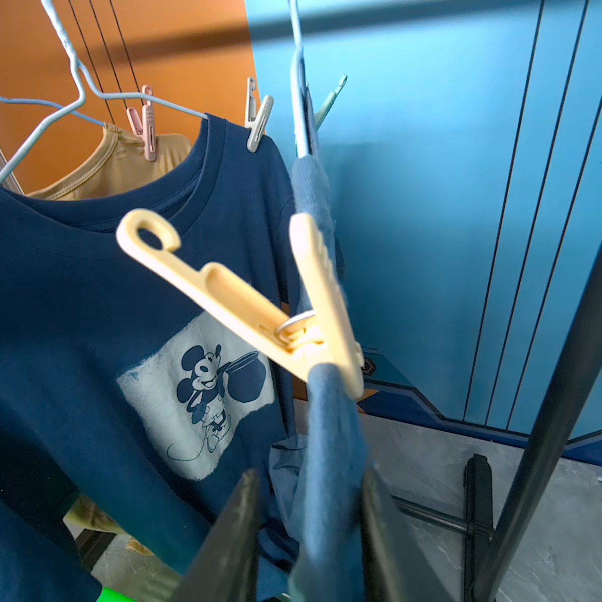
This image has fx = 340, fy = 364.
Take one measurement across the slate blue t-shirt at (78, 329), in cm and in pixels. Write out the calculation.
Physical size ≈ 32.8 cm
Edge pixels: (40, 200), (142, 542)
Size in the image = √((142 − 40)² + (542 − 200)²) = 357 px
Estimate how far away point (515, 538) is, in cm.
32.1
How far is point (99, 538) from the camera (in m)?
0.536
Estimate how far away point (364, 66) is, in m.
0.405
